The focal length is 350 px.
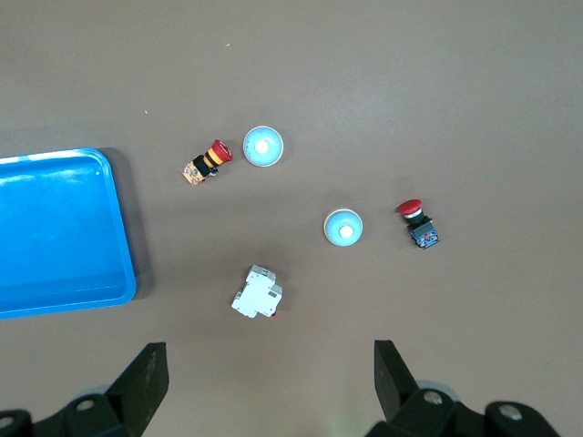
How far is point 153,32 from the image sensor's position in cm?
53.5

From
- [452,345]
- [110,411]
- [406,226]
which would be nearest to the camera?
[110,411]

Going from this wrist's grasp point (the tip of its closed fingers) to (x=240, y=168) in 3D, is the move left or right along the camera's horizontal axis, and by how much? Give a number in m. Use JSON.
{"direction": "left", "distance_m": 0.077}

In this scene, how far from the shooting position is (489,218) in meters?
0.592

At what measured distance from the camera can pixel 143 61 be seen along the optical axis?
54.3cm

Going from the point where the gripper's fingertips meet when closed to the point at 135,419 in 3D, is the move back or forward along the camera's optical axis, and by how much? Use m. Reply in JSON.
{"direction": "back", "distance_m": 0.044}

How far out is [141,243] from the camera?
0.603 metres

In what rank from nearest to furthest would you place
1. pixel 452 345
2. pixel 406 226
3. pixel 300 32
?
1. pixel 300 32
2. pixel 406 226
3. pixel 452 345

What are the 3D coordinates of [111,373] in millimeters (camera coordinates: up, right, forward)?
(-289, -342, 656)

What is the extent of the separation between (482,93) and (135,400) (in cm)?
61.5

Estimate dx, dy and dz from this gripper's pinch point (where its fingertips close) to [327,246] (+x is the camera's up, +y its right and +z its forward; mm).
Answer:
(15, 68, 440)

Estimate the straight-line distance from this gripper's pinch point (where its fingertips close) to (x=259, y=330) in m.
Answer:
0.496

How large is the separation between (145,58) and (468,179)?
0.552 m

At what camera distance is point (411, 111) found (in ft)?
1.828

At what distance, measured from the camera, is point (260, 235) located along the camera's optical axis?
60.0cm

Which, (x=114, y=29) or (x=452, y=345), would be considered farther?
(x=452, y=345)

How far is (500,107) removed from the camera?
0.555 m

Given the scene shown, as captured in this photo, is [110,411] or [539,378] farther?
[539,378]

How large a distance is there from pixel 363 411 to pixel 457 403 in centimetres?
64.9

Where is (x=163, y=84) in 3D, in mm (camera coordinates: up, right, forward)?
(213, -204, 550)

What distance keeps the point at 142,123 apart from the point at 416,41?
44.8 centimetres

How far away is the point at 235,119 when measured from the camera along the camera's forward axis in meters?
0.561

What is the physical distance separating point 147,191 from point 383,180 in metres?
0.391

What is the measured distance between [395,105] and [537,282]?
40.1 cm

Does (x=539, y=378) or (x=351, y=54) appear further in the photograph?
(x=539, y=378)

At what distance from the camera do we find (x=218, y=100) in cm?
55.5

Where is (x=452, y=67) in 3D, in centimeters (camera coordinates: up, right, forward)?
(23.7, 24.6, 54.3)
